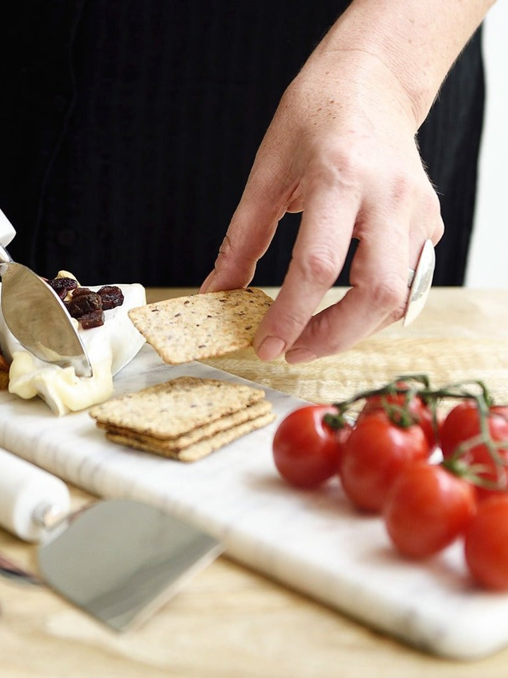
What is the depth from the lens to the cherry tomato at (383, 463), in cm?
47.7
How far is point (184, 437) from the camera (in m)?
0.53
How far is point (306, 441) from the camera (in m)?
0.49
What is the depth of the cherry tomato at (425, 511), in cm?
45.0
